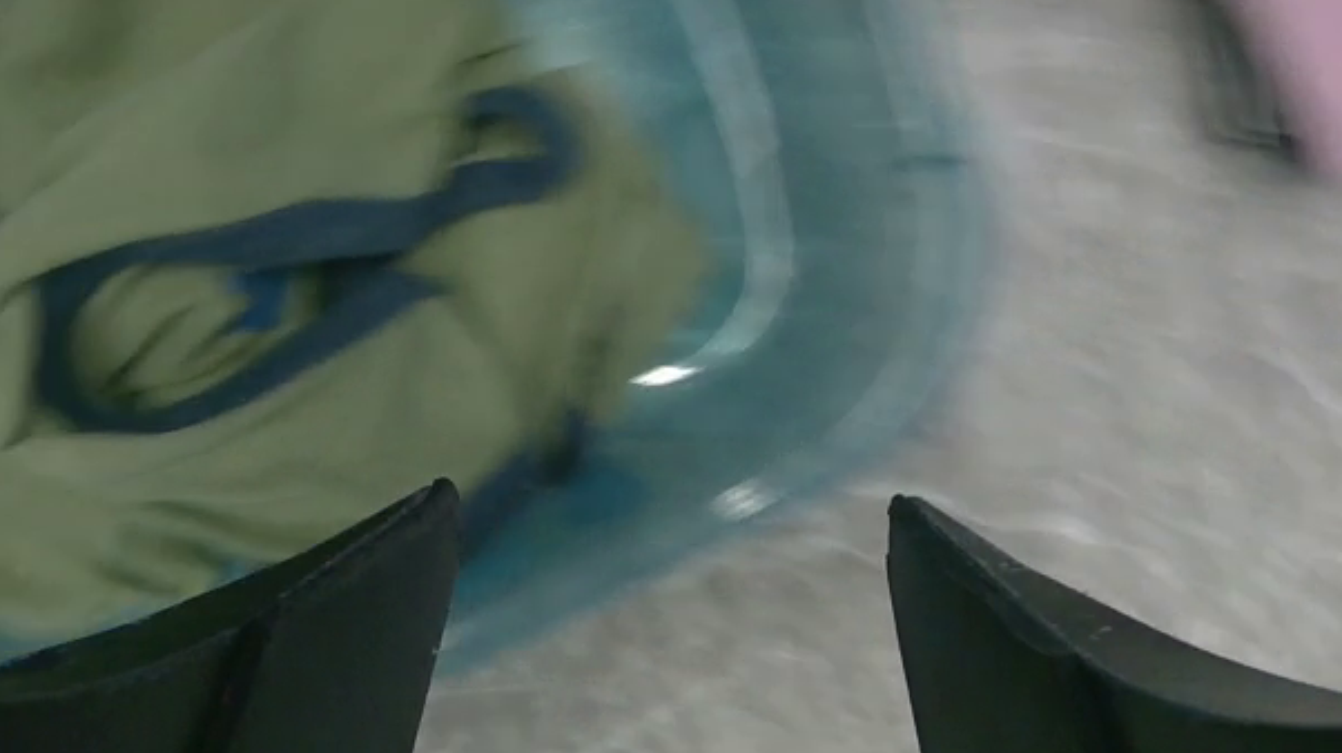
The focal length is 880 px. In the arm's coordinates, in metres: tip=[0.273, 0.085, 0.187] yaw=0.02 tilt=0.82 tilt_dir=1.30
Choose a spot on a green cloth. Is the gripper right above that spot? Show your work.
Green cloth: pixel (235, 43)
Where the gripper would land: (558, 410)
Offset right in the image ≈ -0.094 m
Offset up in the image ≈ 0.110 m
Image right, in the arm's axes = (cos(yaw), sin(yaw)) = (cos(0.02), sin(0.02)) = (1.000, 0.020)
Image up, in the arm's axes = (-sin(yaw), cos(yaw)) = (-0.020, 1.000)
Move = offset right × image right + offset up × image up = -0.094 × (1.000, 0.020) + 0.110 × (-0.020, 1.000) = (-0.096, 0.108) m
New position = tip + move = (0.273, 0.085) + (-0.096, 0.108) = (0.177, 0.193) m
Length of the move = √((-0.096)² + 0.108²) = 0.144 m
Lined up (within 0.02 m)? 0.144 ≥ 0.02, so no
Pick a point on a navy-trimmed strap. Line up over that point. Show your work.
Navy-trimmed strap: pixel (315, 232)
Where the gripper would land: (558, 410)
Offset right in the image ≈ -0.073 m
Offset up in the image ≈ 0.055 m
Image right, in the arm's axes = (cos(yaw), sin(yaw)) = (cos(0.02), sin(0.02)) = (1.000, 0.020)
Image up, in the arm's axes = (-sin(yaw), cos(yaw)) = (-0.020, 1.000)
Move = offset right × image right + offset up × image up = -0.073 × (1.000, 0.020) + 0.055 × (-0.020, 1.000) = (-0.074, 0.054) m
New position = tip + move = (0.273, 0.085) + (-0.074, 0.054) = (0.199, 0.139) m
Length of the move = √((-0.074)² + 0.054²) = 0.092 m
Lined up before moving (within 0.02 m)? 0.092 ≥ 0.02, so no
